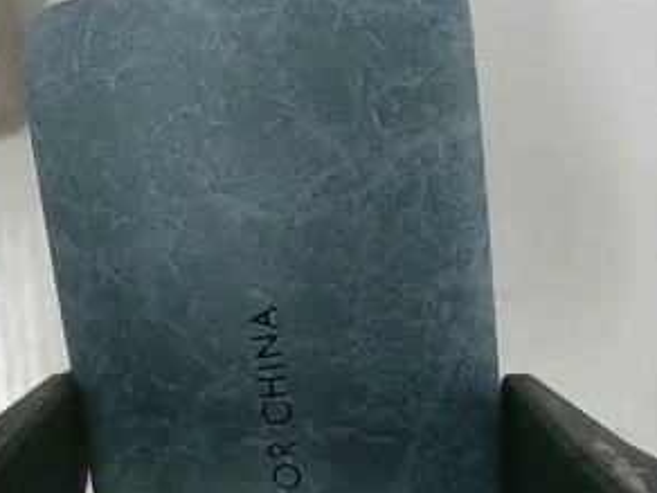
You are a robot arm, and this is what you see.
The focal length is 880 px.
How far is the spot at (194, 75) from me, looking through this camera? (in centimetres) 12.2
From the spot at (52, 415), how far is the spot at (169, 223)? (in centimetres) 3.1
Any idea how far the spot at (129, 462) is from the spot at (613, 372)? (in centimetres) 16.5
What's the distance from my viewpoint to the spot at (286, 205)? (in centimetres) 12.4
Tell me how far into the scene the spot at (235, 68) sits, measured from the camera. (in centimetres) 12.2
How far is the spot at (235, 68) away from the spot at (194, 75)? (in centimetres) 0.6
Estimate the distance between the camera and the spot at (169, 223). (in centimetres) 12.5
